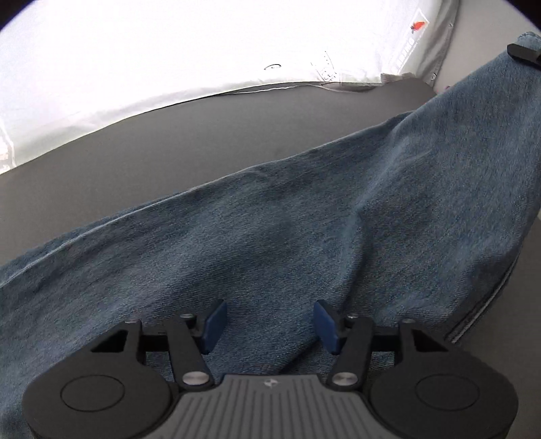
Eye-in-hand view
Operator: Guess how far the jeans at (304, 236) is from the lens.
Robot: Somewhere near 18.7 cm.
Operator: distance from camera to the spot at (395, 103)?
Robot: The depth is 45.0 cm.
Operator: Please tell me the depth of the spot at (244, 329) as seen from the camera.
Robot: I'd estimate 14.6 cm.
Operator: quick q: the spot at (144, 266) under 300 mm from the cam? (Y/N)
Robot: Y
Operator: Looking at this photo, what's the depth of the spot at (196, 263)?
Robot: 16.5 cm or so.
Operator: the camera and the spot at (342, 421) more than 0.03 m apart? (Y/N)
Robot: Y
